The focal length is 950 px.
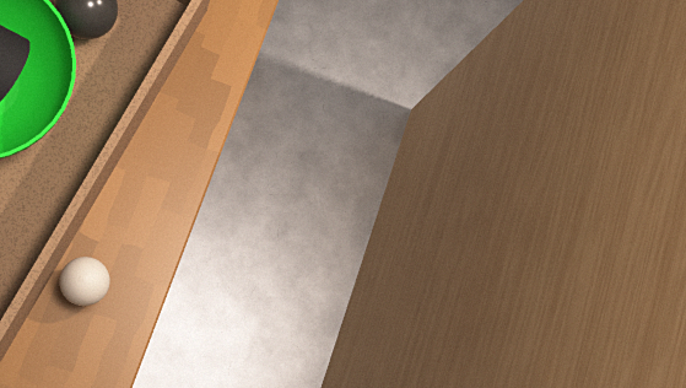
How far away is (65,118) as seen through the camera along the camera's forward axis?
86.2cm

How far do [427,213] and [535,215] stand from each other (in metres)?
0.463

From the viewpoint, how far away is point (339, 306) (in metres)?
1.827

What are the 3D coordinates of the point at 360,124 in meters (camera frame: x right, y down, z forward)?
(0.035, -0.140, 1.919)

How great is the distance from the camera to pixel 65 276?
2.623 feet

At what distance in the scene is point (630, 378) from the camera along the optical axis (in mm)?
731

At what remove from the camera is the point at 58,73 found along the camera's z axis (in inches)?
33.23

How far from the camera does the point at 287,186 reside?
1854 millimetres

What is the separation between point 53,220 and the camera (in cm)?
83.9

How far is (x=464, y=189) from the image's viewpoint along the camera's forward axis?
1.359 meters

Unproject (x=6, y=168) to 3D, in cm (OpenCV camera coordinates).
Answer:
(-30.1, -2.3, 83.9)

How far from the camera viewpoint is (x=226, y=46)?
918mm

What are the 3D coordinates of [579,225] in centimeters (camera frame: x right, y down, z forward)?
(23.0, 3.1, 93.0)
